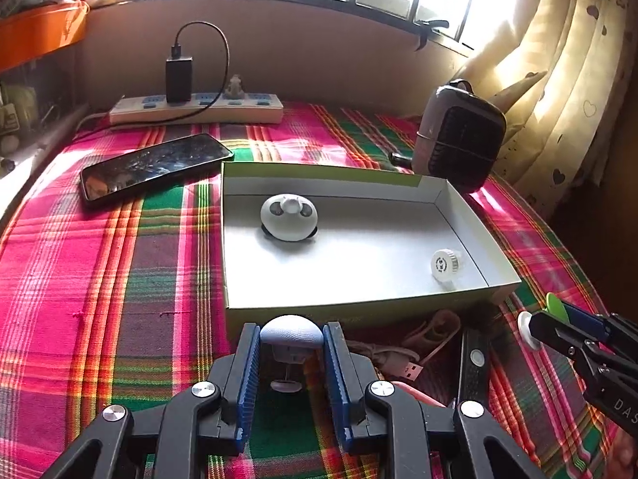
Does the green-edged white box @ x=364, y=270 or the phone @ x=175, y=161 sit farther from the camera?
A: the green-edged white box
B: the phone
B: the phone

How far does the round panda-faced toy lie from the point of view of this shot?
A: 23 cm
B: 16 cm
A: 23 cm

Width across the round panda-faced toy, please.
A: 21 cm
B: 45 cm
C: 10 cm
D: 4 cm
D: 4 cm

